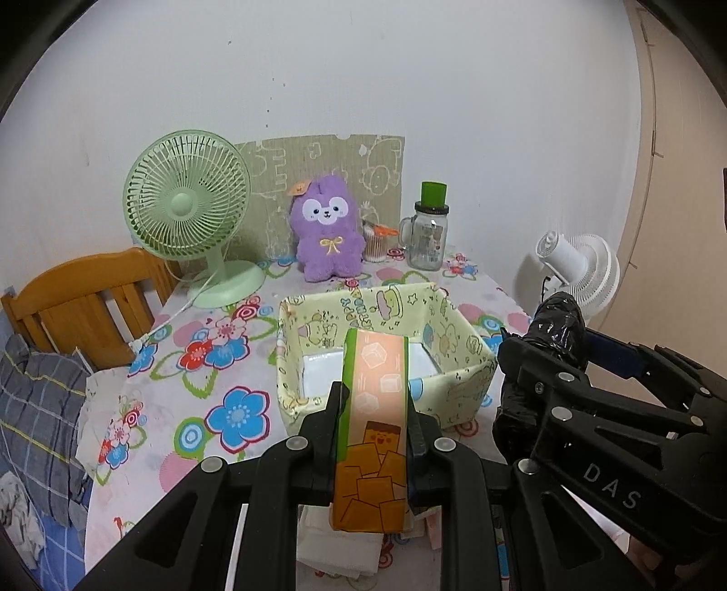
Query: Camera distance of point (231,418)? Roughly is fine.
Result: 29 centimeters.
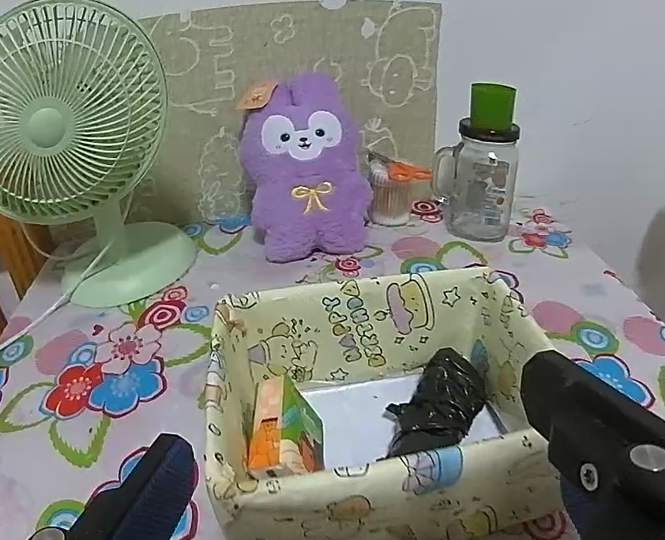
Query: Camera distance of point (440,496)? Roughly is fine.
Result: 21 centimeters.
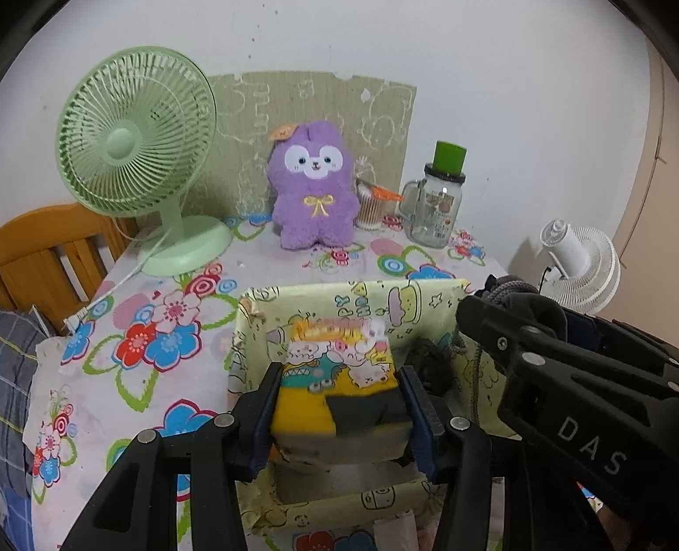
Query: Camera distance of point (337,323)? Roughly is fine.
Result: 12 centimeters.
